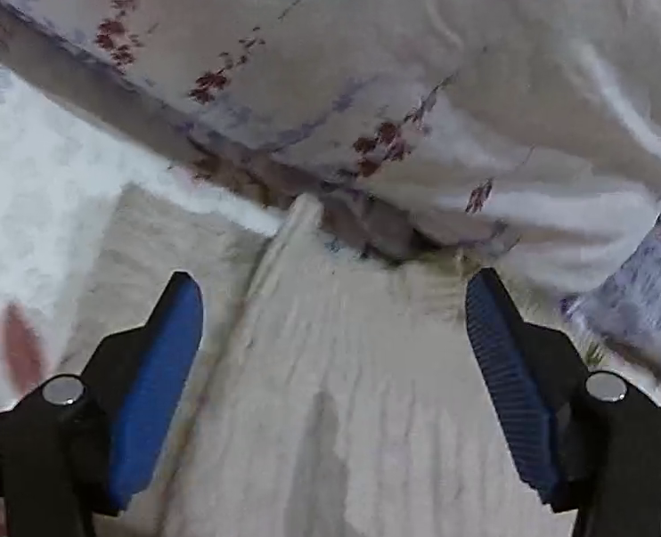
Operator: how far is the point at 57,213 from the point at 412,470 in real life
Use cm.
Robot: 16.7 cm
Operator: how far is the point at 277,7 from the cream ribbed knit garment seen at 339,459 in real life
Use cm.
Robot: 15.9 cm
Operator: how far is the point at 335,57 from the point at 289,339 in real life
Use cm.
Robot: 10.5 cm
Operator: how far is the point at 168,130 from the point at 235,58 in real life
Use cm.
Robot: 6.1 cm
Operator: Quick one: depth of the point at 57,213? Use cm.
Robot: 16.6 cm
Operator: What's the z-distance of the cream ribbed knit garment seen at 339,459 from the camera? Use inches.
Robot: 7.8 in
